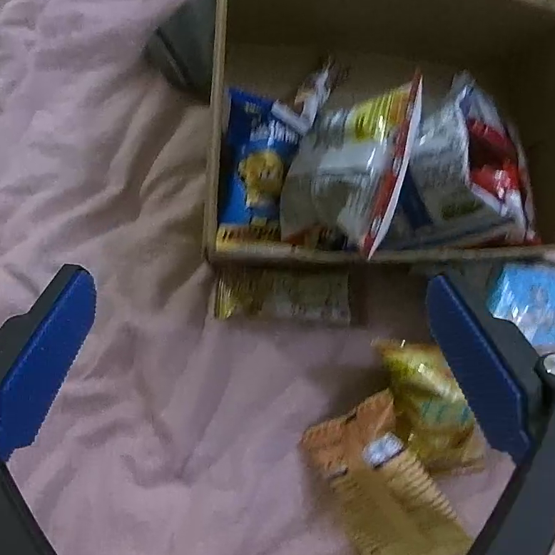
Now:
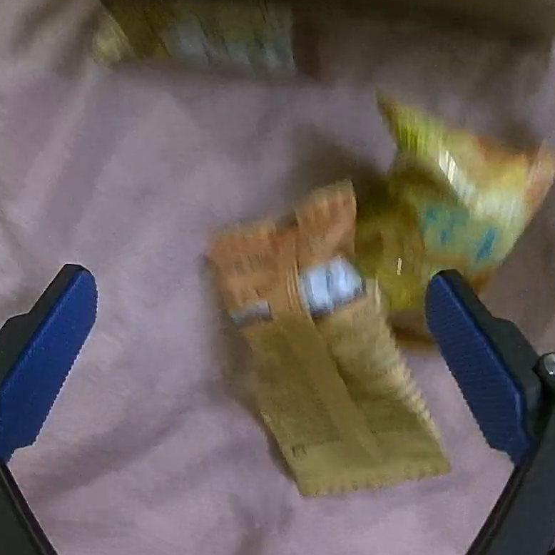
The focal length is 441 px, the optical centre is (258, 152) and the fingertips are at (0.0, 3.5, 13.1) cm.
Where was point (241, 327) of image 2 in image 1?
[329, 482]
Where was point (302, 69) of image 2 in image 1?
[355, 319]
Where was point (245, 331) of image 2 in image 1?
[332, 483]
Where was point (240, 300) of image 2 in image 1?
[326, 466]
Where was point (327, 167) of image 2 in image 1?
[373, 382]
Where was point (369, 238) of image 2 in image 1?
[403, 421]
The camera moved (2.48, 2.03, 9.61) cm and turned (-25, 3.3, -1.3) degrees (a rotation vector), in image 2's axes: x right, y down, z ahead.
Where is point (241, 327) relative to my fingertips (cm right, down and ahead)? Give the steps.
Same point in image 1: (329, 482)
Lens distortion: too large to triangulate
Depth ≈ 13.8 cm
Right of the camera ≈ -0.6 cm
Down from the camera ≈ 5.8 cm
Offset = (right, down, depth) - fingertips = (-0.6, 5.8, 13.8) - (0.0, 3.5, 13.1) = (-0.6, 2.3, 0.7) cm
Between the fingers? no
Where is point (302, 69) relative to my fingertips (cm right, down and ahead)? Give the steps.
Same point in image 1: (355, 319)
Lens distortion: too large to triangulate
Depth ≈ 18.3 cm
Right of the camera = (x - centre x) · depth / focal length = (302 - 258) · 18.3 / 441 = 1.8 cm
Down from the camera = (y - centre y) · depth / focal length = (69 - 152) · 18.3 / 441 = -3.4 cm
Offset = (right, down, depth) - fingertips = (1.8, -3.4, 18.3) - (0.0, 3.5, 13.1) = (1.8, -6.9, 5.2) cm
Between the fingers? no
